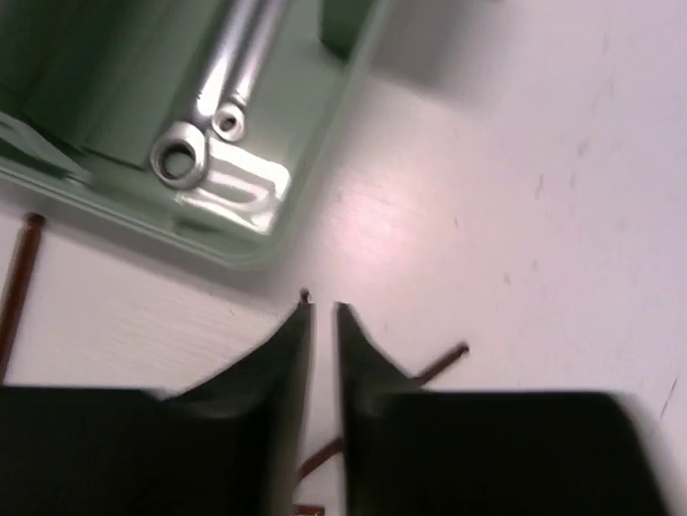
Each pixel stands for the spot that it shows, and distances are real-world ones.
Operator: how far is it pixel (481, 106) to pixel (35, 90)
Robot: Approx. 0.294 m
Operator: From this vantage point, how far off is pixel (120, 163)?
Robot: Approx. 0.292 m
Operator: Depth to pixel (35, 90), please.
Robot: Approx. 0.283 m
